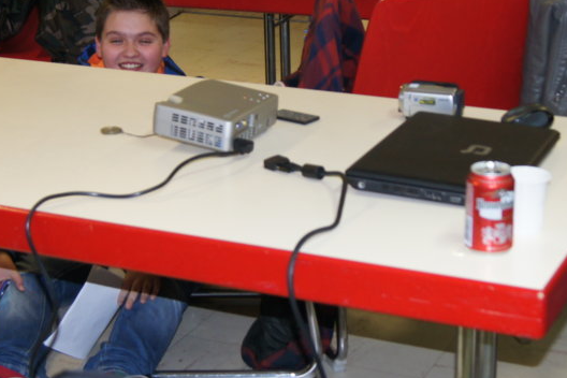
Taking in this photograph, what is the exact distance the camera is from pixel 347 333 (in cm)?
281

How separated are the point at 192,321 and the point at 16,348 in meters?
0.58

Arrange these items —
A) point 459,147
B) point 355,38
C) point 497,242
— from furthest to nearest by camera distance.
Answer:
point 355,38
point 459,147
point 497,242

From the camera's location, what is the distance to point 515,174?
1.61 m

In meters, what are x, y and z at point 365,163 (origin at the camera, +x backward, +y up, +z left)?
(-1.79, 0.04, -0.12)

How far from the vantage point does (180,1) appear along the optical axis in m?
3.40

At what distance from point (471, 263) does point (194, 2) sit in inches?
80.1

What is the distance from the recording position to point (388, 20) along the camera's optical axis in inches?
97.8

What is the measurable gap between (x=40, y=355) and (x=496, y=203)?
128 cm

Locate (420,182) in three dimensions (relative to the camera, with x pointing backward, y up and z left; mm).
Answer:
(-1711, 10, -190)

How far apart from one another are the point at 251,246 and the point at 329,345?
116cm

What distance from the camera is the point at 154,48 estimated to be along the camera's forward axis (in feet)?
8.91

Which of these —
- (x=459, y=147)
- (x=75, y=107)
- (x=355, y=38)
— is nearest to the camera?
(x=459, y=147)

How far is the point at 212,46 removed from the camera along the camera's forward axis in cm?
560

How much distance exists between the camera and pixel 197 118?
195 cm

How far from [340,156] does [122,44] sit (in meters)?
0.92

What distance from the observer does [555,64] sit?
2.49 metres

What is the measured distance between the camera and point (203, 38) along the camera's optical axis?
19.0 ft

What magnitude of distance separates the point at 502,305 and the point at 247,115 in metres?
0.67

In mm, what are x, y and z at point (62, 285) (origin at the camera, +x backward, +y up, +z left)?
(-2643, -202, 465)

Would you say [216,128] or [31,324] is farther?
[31,324]

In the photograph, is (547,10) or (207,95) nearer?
(207,95)

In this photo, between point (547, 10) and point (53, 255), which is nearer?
point (53, 255)
